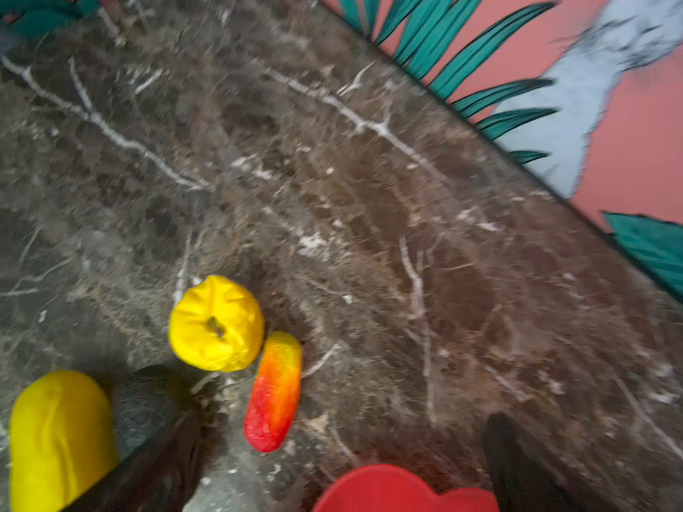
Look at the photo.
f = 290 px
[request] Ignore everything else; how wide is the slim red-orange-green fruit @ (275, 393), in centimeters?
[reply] 3.5 centimeters
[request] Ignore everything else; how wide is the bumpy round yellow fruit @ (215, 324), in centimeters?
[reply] 6.5 centimeters
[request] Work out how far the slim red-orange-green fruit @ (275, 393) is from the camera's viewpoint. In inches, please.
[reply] 8.5 inches
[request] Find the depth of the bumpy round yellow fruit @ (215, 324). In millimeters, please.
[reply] 206 millimeters
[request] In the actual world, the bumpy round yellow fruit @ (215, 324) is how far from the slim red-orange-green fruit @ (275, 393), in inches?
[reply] 2.6 inches
